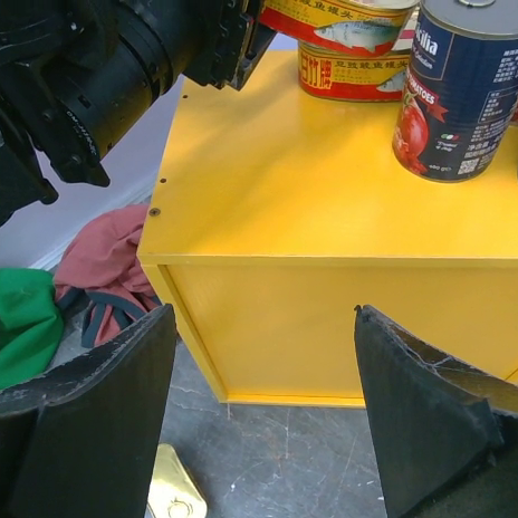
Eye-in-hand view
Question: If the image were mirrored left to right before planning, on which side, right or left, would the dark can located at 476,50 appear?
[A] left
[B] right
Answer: A

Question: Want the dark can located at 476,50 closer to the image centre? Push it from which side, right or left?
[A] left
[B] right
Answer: B

